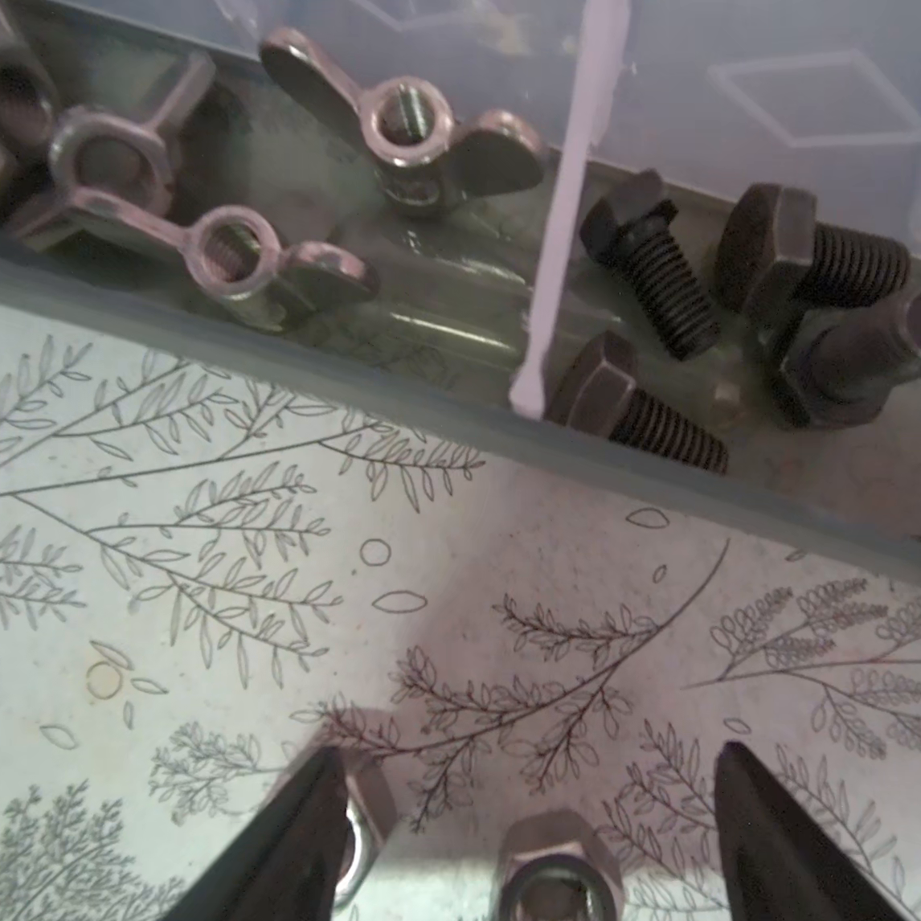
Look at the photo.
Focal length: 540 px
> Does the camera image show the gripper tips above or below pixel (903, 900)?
above
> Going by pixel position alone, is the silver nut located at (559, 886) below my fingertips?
yes
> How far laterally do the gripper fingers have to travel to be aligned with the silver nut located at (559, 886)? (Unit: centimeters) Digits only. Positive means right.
0.5
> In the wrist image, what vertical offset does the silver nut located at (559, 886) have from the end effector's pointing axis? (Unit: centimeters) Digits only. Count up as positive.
-3.4
